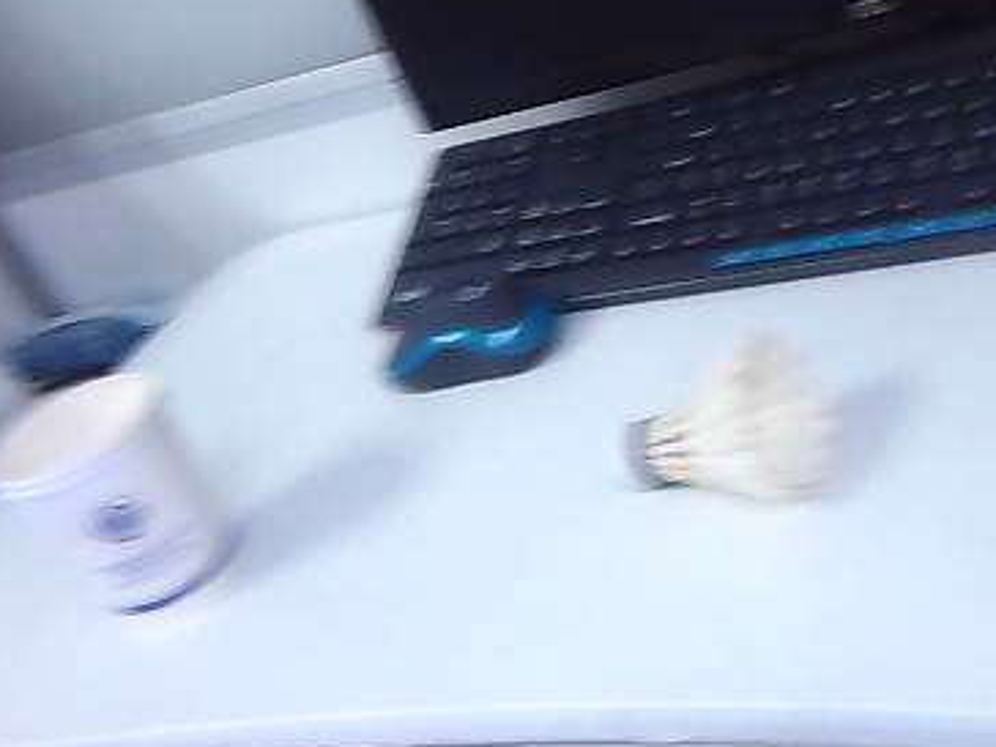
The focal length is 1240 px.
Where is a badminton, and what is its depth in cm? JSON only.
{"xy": [734, 425], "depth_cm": 45.1}
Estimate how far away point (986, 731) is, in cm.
35.6
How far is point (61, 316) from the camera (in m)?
1.019
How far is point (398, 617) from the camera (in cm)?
48.1
